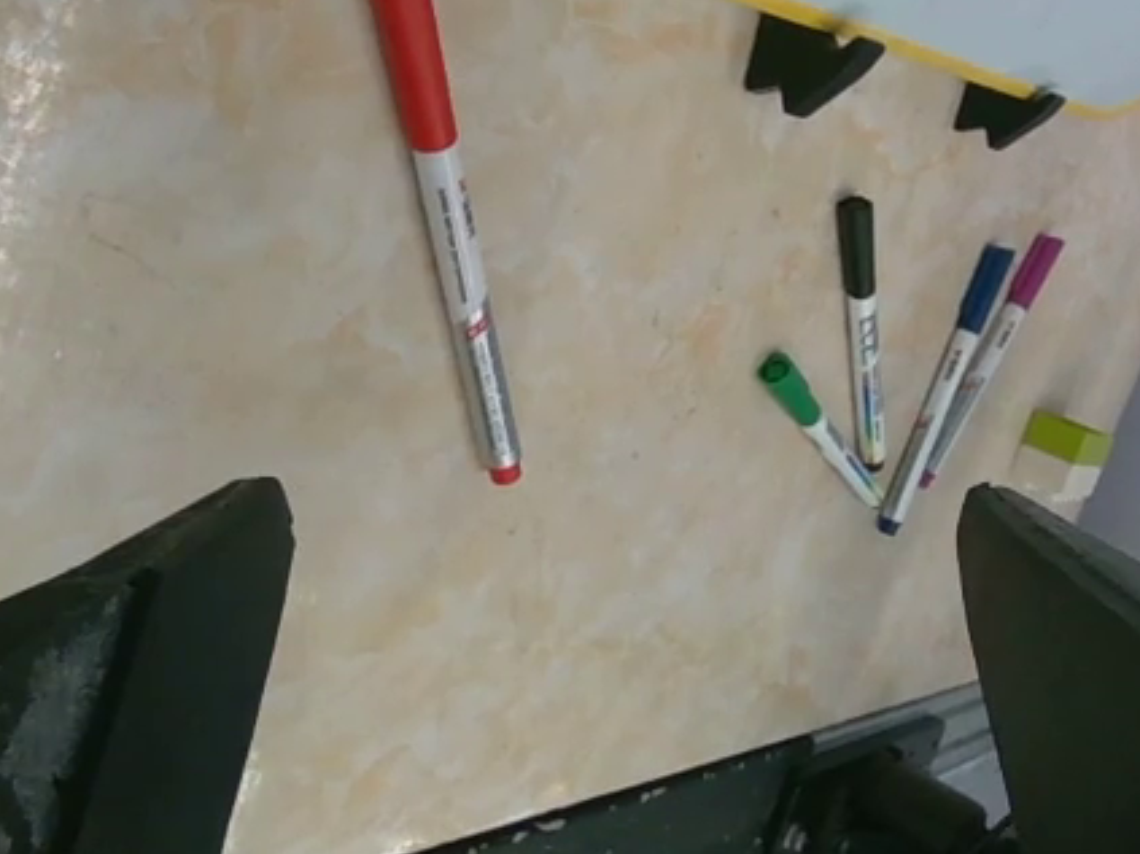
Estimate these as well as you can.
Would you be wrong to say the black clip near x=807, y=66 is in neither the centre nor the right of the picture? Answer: yes
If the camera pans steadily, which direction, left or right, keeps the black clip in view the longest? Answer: right
